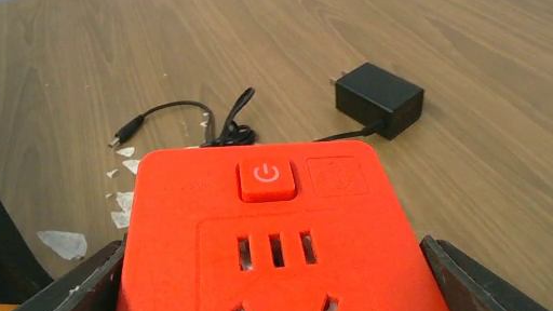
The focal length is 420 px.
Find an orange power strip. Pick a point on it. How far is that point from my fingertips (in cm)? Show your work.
Where the fingertips would meet: at (280, 265), depth ≈ 9.6 cm
Orange power strip: at (274, 264), depth ≈ 8.0 cm
Forward = object depth - fingertip depth = 8.0 - 9.6 = -1.6 cm
Right of the fingertips ≈ -0.1 cm
Down from the fingertips ≈ -0.6 cm
Distance = sqrt(forward^2 + right^2 + down^2) = sqrt((-1.6)^2 + (-0.1)^2 + (-0.6)^2) = 1.7 cm
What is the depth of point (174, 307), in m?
0.070
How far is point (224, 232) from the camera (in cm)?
8.2
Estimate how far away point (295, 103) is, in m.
0.313
